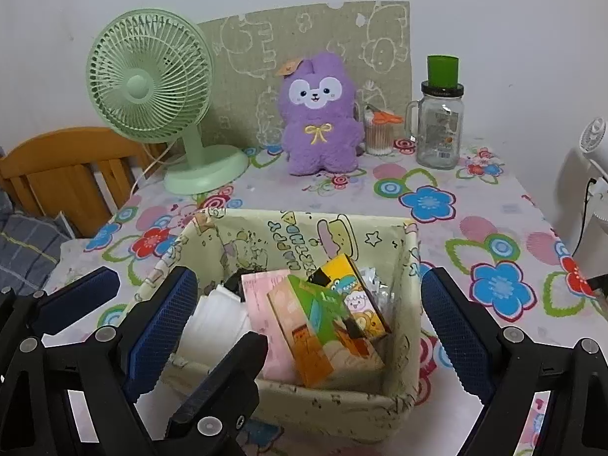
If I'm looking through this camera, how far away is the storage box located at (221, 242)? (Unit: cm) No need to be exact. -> I'd say 28 centimeters.
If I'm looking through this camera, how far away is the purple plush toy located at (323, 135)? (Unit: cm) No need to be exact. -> I'd say 49 centimeters.
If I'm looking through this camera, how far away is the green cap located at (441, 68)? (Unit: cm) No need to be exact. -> I'd say 41 centimeters.
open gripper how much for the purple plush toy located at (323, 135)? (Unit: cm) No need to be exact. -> roughly 12 centimeters
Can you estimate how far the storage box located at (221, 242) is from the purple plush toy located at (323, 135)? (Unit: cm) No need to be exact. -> Straight line: 27 centimeters.
